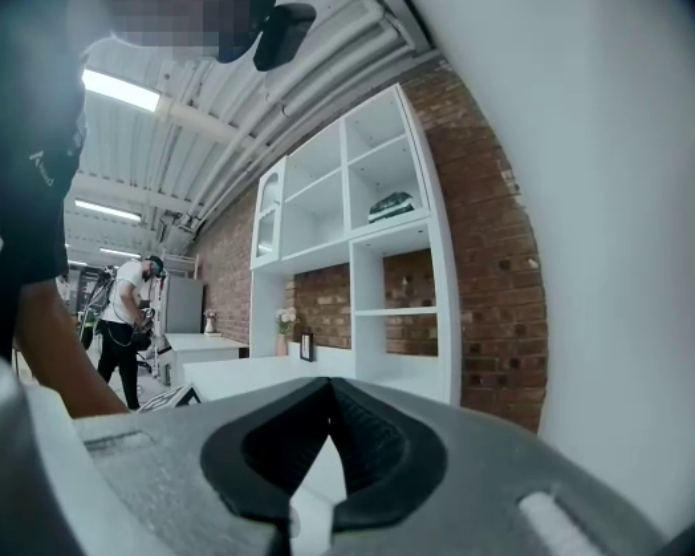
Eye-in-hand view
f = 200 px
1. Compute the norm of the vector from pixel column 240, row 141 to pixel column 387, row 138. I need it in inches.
about 55.2 in
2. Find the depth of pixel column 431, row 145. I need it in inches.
about 34.4 in
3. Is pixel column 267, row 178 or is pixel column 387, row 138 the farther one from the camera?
pixel column 267, row 178
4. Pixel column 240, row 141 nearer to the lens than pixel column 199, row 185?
yes
